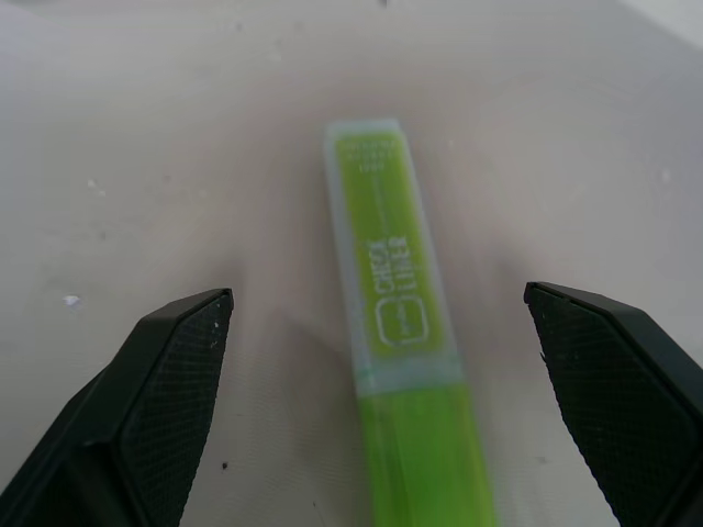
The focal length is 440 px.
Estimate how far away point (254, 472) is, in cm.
10.5
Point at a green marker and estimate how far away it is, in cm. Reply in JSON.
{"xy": [421, 436], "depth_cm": 9.7}
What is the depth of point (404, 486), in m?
0.092
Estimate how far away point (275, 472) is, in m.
0.106
